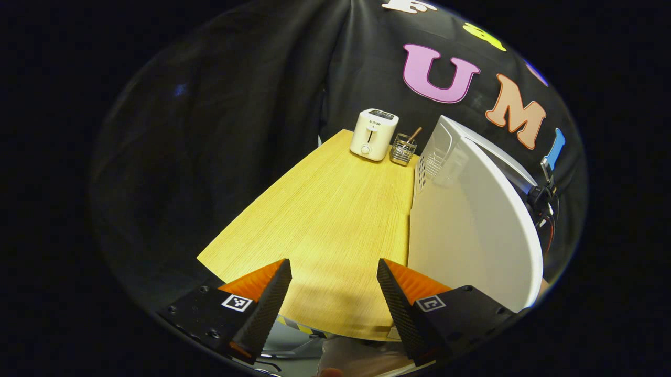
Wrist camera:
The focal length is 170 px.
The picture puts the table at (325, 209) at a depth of 14 inches.
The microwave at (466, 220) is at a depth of 6 inches.
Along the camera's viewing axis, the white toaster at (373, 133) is 19 inches out.
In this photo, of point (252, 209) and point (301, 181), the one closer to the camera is point (252, 209).
